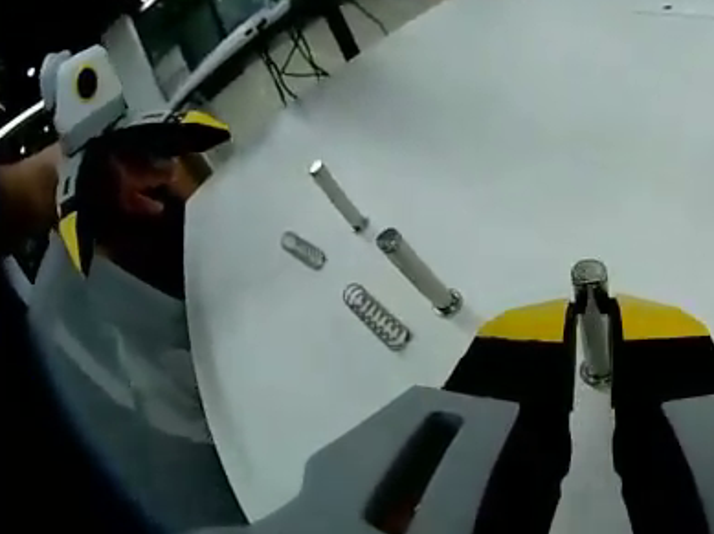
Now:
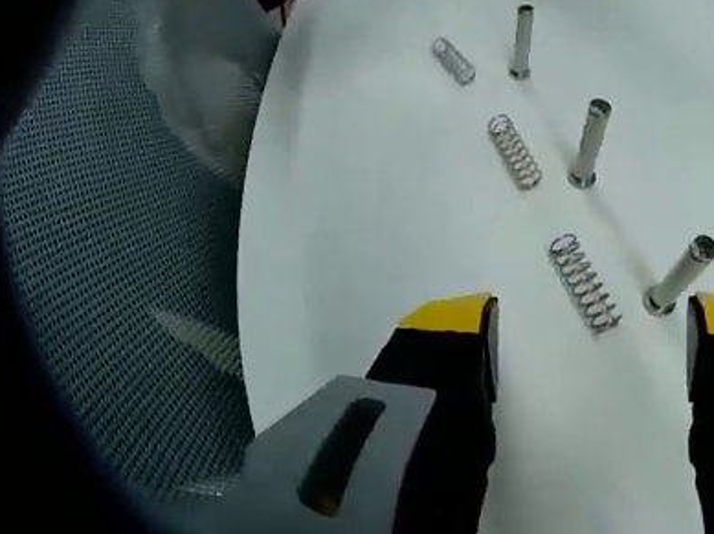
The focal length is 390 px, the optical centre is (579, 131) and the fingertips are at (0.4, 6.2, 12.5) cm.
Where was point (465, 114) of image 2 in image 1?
[330, 300]
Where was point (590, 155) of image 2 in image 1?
[426, 283]
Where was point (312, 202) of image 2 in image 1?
[262, 446]
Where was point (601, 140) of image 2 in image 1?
[423, 264]
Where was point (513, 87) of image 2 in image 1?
[359, 244]
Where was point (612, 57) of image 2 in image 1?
[452, 147]
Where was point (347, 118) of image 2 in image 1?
[251, 356]
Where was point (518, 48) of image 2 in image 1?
[340, 206]
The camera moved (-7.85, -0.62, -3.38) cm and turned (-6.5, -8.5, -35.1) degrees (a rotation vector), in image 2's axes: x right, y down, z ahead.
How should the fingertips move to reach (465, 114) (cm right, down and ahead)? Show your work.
In image 1: (330, 300)
Lens distortion: too large to triangulate
Depth ≈ 25.9 cm
Right of the camera ≈ -7.8 cm
Down from the camera ≈ -1.1 cm
Offset = (right, down, depth) - fingertips = (-7.8, -1.1, 25.9) - (0.4, 6.2, 12.5) = (-8.2, -7.3, 13.4) cm
Between the fingers? no
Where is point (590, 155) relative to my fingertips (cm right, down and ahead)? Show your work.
In image 1: (426, 283)
Lens distortion: too large to triangulate
Depth ≈ 21.3 cm
Right of the camera = (x - centre x) × depth / focal length = (590 - 579) × 21.3 / 390 = 0.6 cm
Down from the camera = (y - centre y) × depth / focal length = (155 - 131) × 21.3 / 390 = 1.3 cm
Offset = (right, down, depth) - fingertips = (0.6, 1.3, 21.3) - (0.4, 6.2, 12.5) = (0.2, -4.9, 8.8) cm
Between the fingers? no
